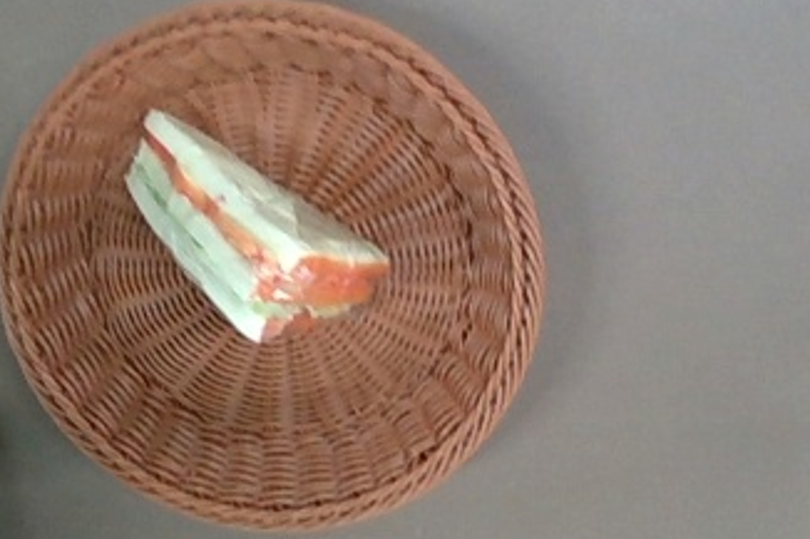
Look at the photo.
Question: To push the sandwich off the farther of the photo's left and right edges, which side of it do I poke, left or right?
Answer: left

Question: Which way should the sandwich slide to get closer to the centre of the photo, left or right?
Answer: right

